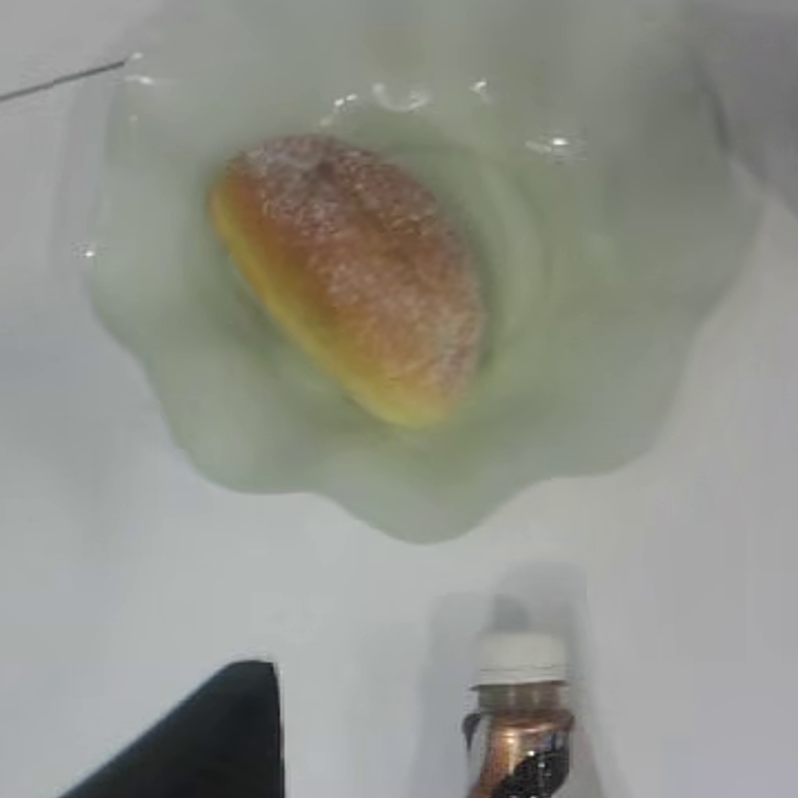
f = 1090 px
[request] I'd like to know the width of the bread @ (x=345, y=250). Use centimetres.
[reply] Somewhere near 6.7 cm.
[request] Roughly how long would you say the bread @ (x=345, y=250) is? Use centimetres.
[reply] Approximately 10.6 cm.
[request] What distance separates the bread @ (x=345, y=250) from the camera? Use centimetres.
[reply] Roughly 34.9 cm.
